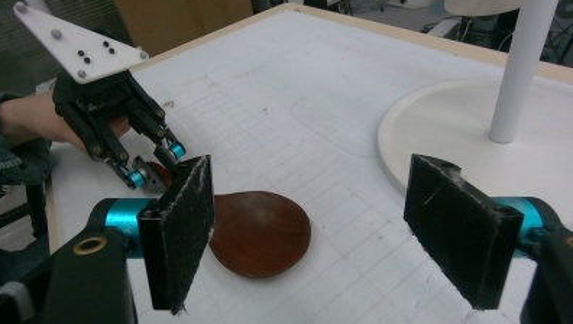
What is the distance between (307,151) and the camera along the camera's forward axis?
0.327 m

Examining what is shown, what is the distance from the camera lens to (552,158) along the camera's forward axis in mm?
248

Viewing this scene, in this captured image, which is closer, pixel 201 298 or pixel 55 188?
pixel 201 298

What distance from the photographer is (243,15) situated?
1.971m

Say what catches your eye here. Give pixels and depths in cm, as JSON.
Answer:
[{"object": "bowl", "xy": [261, 233], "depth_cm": 24.8}]

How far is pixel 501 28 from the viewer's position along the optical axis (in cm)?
138.9

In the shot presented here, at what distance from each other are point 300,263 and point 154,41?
6.221ft

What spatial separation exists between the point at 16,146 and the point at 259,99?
11.73 inches

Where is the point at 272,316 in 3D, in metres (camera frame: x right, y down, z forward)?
(-0.009, 0.104, 0.210)

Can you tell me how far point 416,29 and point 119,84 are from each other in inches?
83.97

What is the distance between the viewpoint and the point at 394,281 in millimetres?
213

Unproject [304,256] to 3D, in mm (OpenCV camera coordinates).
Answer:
(14, 72, 238)

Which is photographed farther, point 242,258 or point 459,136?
point 459,136

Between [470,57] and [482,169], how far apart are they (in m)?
0.224

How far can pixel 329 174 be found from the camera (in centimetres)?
29.7

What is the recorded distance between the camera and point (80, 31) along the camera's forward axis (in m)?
0.254

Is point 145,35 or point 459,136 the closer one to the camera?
point 459,136

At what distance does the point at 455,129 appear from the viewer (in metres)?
0.294
